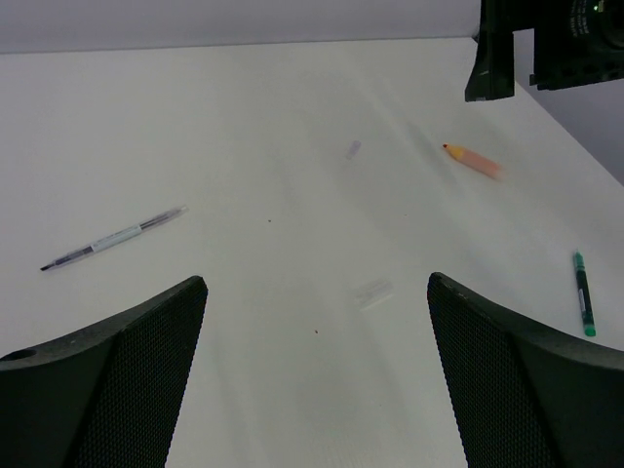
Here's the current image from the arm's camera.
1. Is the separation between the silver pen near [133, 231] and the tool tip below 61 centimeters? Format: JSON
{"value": true}
